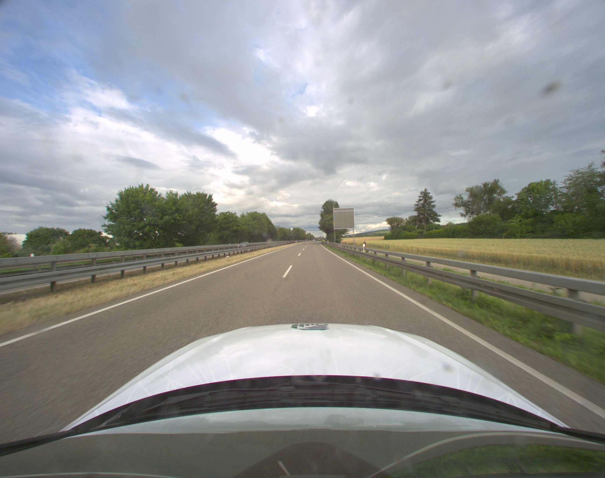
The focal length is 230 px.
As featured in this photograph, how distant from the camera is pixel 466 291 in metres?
5.72

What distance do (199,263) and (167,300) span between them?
35.0 feet

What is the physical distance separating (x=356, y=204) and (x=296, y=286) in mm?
33764

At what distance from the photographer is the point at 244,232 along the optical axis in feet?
229

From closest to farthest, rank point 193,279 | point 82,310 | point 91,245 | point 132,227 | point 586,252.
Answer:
point 82,310, point 193,279, point 586,252, point 132,227, point 91,245

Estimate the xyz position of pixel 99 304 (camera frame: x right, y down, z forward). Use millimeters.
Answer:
(-4960, 1588, 5421)

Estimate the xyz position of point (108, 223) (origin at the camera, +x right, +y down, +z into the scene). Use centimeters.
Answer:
(-2663, -184, 3040)

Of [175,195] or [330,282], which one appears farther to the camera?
[175,195]

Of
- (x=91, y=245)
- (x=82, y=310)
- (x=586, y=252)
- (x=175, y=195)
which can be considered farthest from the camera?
(x=91, y=245)

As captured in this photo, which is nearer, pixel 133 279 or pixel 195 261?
pixel 133 279

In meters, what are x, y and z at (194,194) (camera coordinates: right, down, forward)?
(-20.81, -7.89, 41.83)

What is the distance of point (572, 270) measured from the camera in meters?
11.6

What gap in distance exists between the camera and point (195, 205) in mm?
38161

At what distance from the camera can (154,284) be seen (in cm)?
784

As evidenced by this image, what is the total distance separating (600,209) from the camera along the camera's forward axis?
34249 mm

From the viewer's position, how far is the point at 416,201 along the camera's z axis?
71983 mm

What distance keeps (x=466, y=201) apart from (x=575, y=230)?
36843mm

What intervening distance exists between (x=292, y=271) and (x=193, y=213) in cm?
3000

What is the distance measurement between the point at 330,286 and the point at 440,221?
72.4 m

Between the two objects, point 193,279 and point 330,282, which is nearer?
point 330,282

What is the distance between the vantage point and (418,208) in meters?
70.0

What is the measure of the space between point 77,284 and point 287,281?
7904 millimetres

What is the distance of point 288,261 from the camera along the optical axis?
613 inches
